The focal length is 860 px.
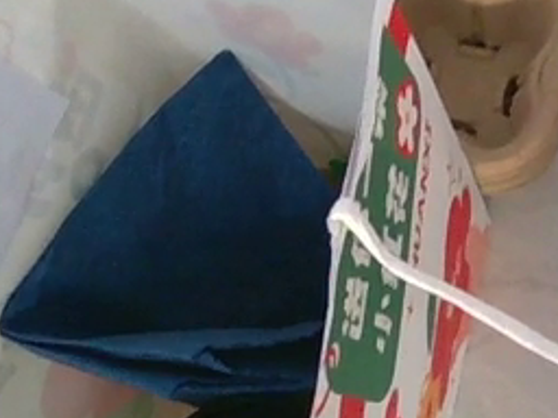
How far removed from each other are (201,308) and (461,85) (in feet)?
0.60

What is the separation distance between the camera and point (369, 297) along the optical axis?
0.720 feet

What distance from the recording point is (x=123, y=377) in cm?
22.7

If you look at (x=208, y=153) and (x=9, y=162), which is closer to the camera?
(x=9, y=162)

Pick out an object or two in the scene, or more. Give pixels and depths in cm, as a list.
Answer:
- navy napkin [195, 227]: 31.9 cm

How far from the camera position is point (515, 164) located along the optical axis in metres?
0.37

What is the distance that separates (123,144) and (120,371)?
103 millimetres

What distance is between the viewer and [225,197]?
1.070ft

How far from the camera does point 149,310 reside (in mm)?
307

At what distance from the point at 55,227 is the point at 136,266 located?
0.03m

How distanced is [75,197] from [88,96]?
0.03 meters

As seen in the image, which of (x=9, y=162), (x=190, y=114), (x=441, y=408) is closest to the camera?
(x=9, y=162)

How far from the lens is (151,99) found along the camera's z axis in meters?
0.32

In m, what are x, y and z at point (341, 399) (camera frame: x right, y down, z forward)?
(0.015, 0.044, 0.203)

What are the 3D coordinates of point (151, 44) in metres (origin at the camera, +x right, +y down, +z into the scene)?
(-0.044, -0.057, 0.302)

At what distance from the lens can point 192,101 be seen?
1.000 ft

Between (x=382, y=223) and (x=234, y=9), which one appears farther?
(x=234, y=9)

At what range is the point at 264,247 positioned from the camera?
345 mm
